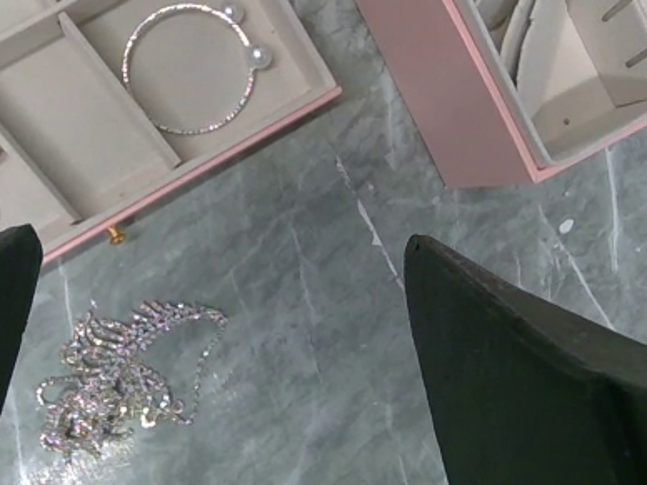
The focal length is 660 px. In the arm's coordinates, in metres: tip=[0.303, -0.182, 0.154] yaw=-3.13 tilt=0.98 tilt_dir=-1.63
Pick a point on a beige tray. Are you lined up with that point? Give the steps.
Beige tray: pixel (22, 34)
Where the gripper would land if lowered straight down: (195, 240)
Offset right in the picture ≈ -0.072 m
Offset up in the picture ≈ 0.081 m
Picture right, in the arm's axes = (cos(yaw), sin(yaw)) = (cos(-3.13), sin(-3.13)) = (-1.000, -0.012)
Picture up, in the arm's axes = (-sin(yaw), cos(yaw)) = (0.012, -1.000)
Move = offset right × picture right + offset up × picture up = -0.072 × (-1.000, -0.012) + 0.081 × (0.012, -1.000) = (0.073, -0.080) m
Target = tip + move = (0.303, -0.182) + (0.073, -0.080) = (0.376, -0.262) m
Length of the move = √(0.073² + (-0.080)²) = 0.108 m
Lined up (within 0.02 m)? 0.108 ≥ 0.02, so no
